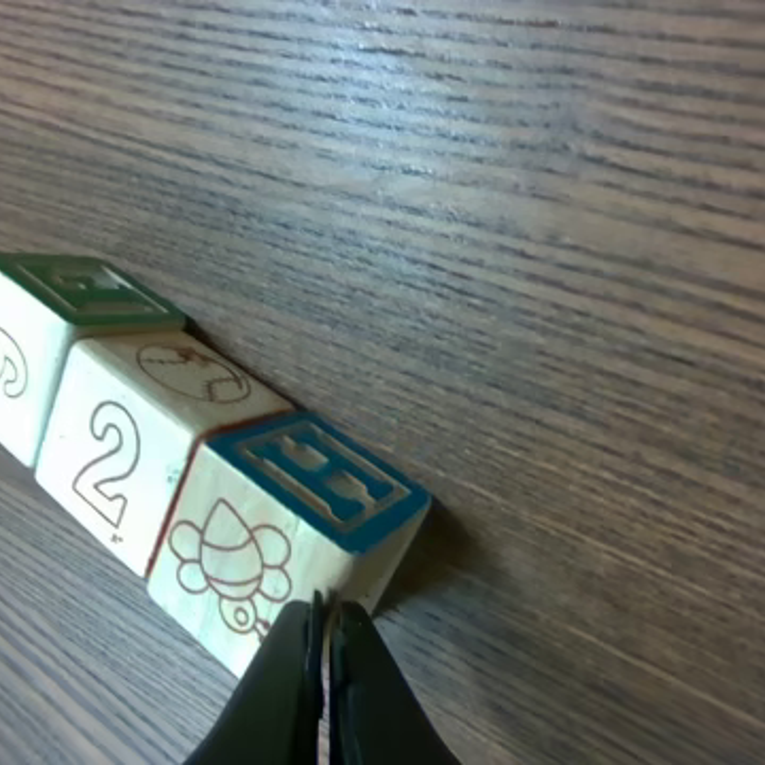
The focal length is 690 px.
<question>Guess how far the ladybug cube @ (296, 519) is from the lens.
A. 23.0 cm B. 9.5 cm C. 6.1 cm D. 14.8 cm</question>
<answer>B. 9.5 cm</answer>
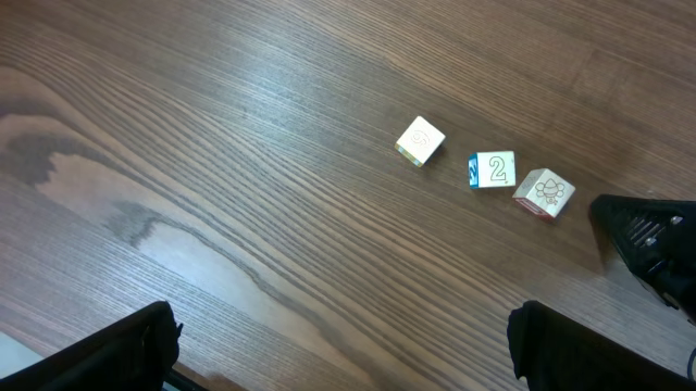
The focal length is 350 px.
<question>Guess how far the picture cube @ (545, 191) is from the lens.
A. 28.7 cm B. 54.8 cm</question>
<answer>A. 28.7 cm</answer>
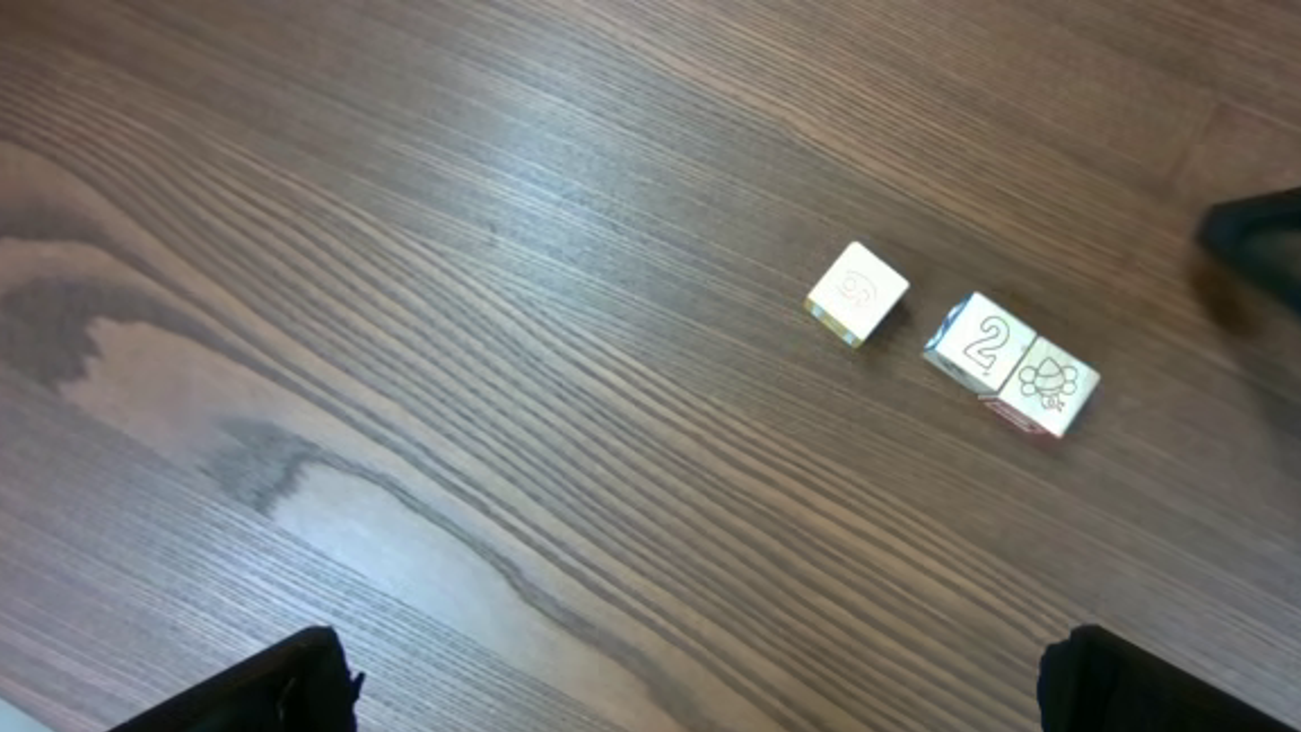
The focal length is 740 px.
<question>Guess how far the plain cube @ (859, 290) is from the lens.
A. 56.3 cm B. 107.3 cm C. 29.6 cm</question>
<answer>C. 29.6 cm</answer>
